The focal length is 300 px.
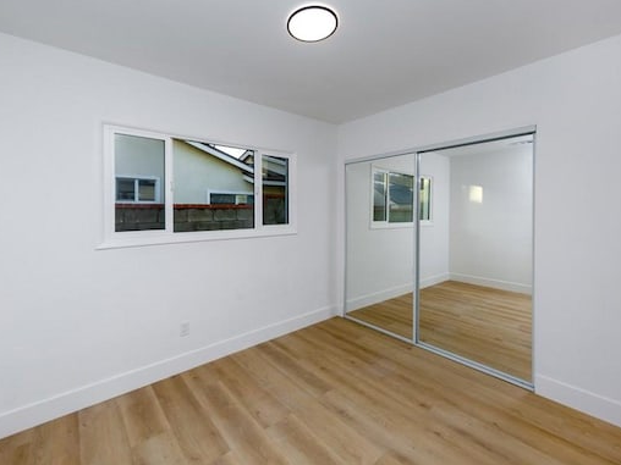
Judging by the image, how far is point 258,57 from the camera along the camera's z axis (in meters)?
2.13

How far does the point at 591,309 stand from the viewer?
2.14 meters

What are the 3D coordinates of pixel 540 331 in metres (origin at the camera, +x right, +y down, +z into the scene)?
(1.70, 0.75, 2.35)

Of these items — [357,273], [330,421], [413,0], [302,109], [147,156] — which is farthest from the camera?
[357,273]

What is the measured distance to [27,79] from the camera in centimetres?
175

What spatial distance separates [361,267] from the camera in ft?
13.0

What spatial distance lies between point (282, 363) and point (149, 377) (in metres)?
1.12

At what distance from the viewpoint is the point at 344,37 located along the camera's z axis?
1.93 m

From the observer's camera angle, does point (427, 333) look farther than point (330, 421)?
Yes

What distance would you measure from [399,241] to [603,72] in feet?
6.95

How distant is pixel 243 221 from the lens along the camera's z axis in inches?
117

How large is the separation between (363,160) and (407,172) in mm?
523

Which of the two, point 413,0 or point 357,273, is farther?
point 357,273

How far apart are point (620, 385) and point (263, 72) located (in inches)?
128

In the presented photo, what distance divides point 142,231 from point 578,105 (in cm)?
328

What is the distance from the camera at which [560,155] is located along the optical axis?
2.26 metres

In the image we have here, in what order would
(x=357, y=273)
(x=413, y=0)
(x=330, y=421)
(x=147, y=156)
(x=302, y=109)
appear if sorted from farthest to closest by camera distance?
(x=357, y=273) → (x=302, y=109) → (x=147, y=156) → (x=330, y=421) → (x=413, y=0)

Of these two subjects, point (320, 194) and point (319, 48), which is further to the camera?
point (320, 194)

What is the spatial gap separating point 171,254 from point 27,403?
131 cm

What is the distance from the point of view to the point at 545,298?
7.65 feet

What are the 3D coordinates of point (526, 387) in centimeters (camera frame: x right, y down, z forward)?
(165, 121, 241)

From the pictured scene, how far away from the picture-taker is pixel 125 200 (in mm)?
2191

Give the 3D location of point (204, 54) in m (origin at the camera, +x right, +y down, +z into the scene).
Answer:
(-0.76, -1.26, 2.05)
